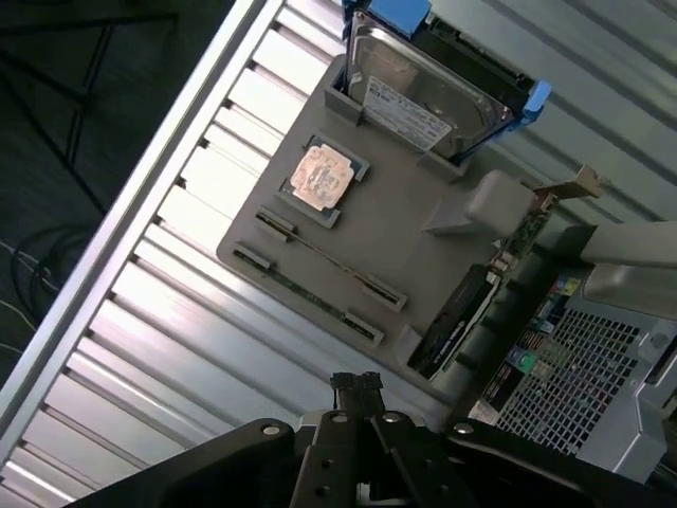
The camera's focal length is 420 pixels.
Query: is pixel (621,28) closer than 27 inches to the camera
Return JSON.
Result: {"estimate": true}
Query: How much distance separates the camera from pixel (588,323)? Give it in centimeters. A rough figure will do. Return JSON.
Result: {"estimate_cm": 29}
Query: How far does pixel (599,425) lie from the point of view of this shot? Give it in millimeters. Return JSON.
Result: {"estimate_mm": 229}
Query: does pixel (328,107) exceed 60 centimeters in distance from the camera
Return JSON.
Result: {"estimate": false}
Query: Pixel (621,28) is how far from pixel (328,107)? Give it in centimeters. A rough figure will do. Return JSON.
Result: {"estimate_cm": 27}
